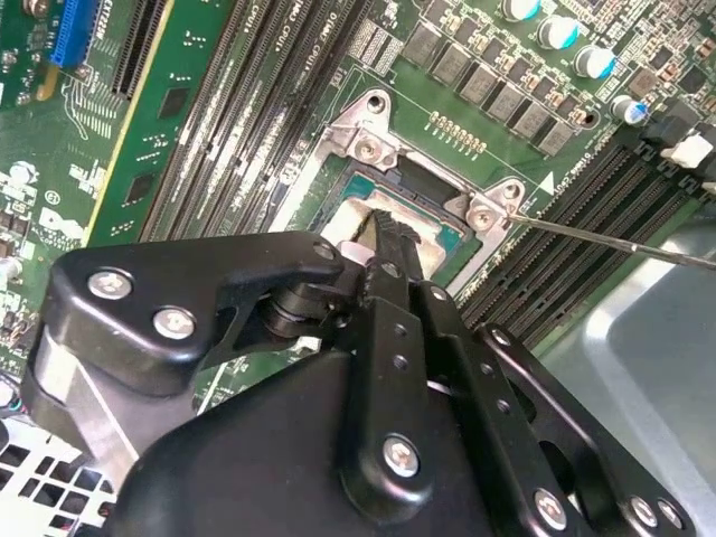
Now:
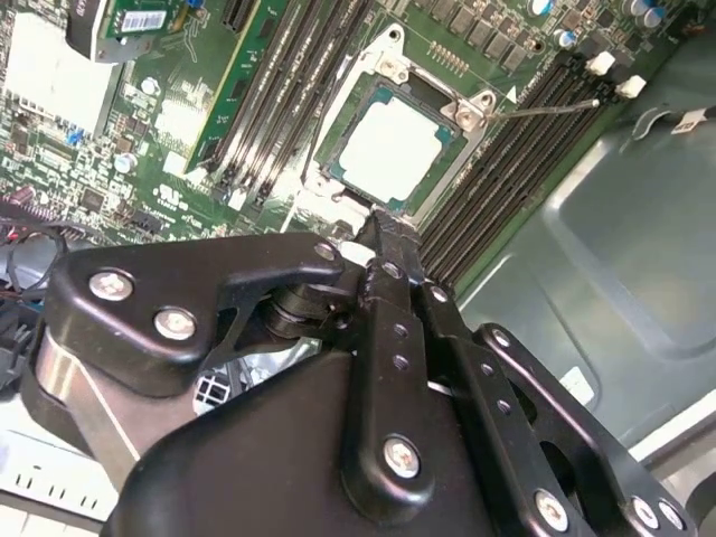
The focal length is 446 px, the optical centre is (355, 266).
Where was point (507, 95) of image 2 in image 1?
[540, 184]
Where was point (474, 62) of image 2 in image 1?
[495, 140]
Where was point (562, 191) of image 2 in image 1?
[611, 307]
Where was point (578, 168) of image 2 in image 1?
[635, 278]
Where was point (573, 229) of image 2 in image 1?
[633, 377]
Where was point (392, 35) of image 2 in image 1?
[372, 103]
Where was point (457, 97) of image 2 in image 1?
[468, 190]
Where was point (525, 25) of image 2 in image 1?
[571, 88]
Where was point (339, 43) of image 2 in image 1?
[294, 114]
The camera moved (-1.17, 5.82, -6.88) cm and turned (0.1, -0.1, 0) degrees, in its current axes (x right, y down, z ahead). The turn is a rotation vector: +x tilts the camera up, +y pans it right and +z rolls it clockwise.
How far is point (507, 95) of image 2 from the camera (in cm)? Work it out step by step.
Same point in image 1: (540, 184)
Lens distortion: small
Without the rotation = (540, 184) rotated by (-0.1, 0.1, 0) degrees = (541, 185)
Disparity in y = 185 − 95 = 90 px
Pixels from centre = 185 − 266 = -81 px
Depth = (focal length × move down − pixels from centre × move ahead) / disparity = (446 × 5.82 − (-81) × (-6.88)) / 90 = (2595.72 − 557.28) / 90 = 2038.44 / 90 = 22.6 cm
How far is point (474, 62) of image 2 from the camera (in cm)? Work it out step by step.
Same point in image 1: (495, 140)
Lens distortion: small
Without the rotation = (495, 140) rotated by (-0.1, 0.1, 0) degrees = (496, 141)
Disparity in y = 141 − 62 = 79 px
Pixels from centre = 141 − 266 = -125 px
Depth = (focal length × move down − pixels from centre × move ahead) / disparity = (446 × 5.82 − (-125) × (-6.88)) / 79 = (2595.72 − 860) / 79 = 1735.72 / 79 = 22.0 cm
